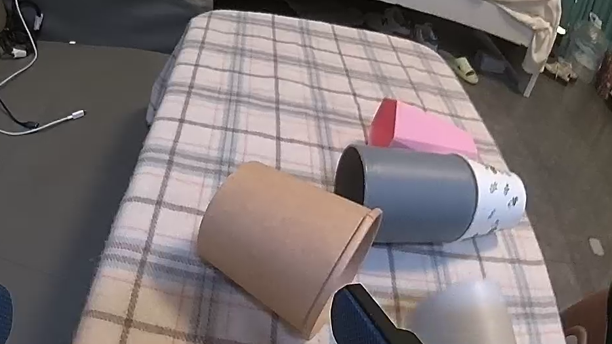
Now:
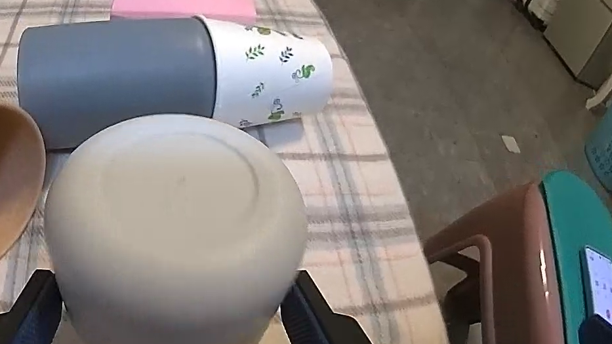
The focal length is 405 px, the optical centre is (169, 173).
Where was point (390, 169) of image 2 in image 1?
[545, 271]
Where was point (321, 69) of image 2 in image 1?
[520, 200]
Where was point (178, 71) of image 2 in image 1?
[458, 198]
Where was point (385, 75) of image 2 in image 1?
hidden
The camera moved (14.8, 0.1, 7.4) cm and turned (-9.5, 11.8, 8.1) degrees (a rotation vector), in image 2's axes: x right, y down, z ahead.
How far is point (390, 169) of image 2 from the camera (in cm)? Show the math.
Match in image 1: (545, 271)
Lens distortion: too large to triangulate
Depth ~ 24.4 cm
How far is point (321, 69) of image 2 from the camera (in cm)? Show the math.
Match in image 1: (520, 200)
Lens distortion: too large to triangulate
Depth ~ 22.3 cm
